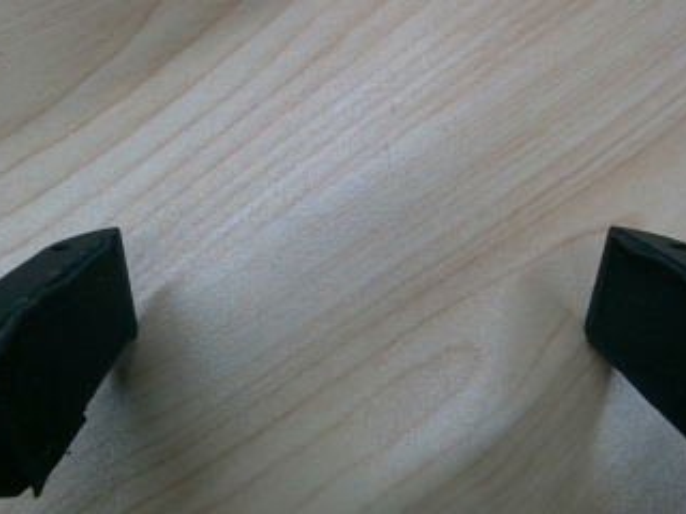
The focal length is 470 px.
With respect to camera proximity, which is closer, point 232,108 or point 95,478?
point 95,478

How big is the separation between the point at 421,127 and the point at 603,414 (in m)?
0.075

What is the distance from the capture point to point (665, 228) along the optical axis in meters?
0.109

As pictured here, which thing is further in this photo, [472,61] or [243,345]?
[472,61]

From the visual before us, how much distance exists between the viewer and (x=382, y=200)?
0.109 metres

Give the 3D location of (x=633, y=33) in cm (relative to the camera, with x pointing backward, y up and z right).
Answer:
(-13.2, 6.3, 8.1)

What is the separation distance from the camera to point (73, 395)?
66 mm

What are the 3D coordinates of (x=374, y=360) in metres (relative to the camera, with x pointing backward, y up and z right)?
(-0.095, -0.021, 0.006)

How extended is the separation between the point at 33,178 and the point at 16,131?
1.5cm

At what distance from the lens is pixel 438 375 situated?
0.094 meters

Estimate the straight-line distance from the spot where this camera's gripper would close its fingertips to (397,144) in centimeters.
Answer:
3.1

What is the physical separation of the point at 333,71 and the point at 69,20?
75mm

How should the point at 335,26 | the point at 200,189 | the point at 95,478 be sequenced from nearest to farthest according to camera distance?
the point at 95,478, the point at 200,189, the point at 335,26

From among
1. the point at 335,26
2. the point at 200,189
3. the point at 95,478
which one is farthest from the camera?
the point at 335,26

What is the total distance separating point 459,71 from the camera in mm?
124

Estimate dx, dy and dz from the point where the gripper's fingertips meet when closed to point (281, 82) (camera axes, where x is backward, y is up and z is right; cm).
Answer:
(-0.9, 4.8, -2.2)

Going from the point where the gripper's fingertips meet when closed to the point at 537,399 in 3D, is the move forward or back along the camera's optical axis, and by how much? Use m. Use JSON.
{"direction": "back", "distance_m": 0.018}

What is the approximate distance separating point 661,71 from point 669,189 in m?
0.037

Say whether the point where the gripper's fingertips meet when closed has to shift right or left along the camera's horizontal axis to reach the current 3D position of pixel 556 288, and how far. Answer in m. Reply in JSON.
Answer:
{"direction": "right", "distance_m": 0.040}

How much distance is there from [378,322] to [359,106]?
2.22 inches

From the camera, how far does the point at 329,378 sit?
9.3 centimetres

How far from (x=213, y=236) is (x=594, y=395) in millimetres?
86

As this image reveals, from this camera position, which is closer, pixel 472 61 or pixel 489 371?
pixel 489 371

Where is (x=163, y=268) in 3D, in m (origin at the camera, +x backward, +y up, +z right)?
(-0.100, -0.003, -0.039)

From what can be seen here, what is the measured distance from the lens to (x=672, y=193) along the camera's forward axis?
4.43 inches

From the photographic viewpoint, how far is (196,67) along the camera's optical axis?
121mm

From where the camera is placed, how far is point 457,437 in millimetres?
90
